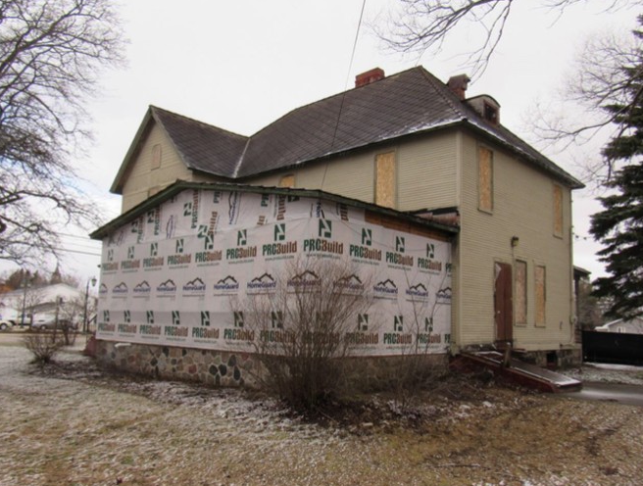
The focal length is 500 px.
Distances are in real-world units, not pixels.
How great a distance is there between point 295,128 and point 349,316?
1363 centimetres

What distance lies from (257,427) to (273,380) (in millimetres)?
901

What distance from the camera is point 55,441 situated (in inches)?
234

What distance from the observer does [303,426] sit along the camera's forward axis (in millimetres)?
6695

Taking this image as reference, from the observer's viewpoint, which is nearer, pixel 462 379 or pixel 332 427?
pixel 332 427

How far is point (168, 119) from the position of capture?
67.1 ft

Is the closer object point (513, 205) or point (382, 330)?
point (382, 330)

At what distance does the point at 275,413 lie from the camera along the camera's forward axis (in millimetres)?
7370

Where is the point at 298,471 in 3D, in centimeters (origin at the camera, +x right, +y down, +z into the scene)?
(-23, 234, 502)

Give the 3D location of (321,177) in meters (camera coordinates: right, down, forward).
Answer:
(0.02, -2.05, 15.82)

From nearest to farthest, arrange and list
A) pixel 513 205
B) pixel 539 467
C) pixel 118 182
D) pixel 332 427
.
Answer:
pixel 539 467
pixel 332 427
pixel 513 205
pixel 118 182

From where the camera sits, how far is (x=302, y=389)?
715 cm

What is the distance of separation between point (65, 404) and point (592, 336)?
1999 cm

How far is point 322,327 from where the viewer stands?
22.9ft

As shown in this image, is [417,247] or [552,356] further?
[552,356]

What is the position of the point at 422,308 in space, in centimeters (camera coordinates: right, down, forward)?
(234, 150, 1139)

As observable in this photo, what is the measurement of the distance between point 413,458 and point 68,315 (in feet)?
77.7

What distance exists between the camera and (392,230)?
10697mm

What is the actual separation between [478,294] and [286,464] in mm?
9166

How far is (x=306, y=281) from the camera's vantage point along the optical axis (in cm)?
733

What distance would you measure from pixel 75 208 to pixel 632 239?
1905 centimetres

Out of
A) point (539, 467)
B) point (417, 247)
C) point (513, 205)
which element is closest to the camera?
point (539, 467)

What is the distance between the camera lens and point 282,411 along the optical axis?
24.3 feet
